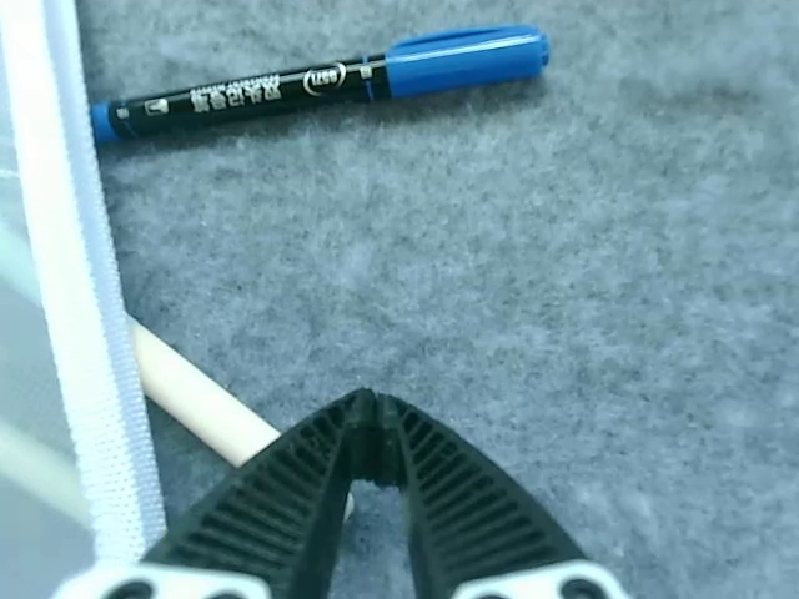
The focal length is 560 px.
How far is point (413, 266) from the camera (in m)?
0.142
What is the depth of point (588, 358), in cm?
13.4
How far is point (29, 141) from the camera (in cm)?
13.4
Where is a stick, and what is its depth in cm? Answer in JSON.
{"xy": [201, 404], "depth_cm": 13.2}
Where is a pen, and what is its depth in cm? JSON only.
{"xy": [318, 77], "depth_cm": 14.2}
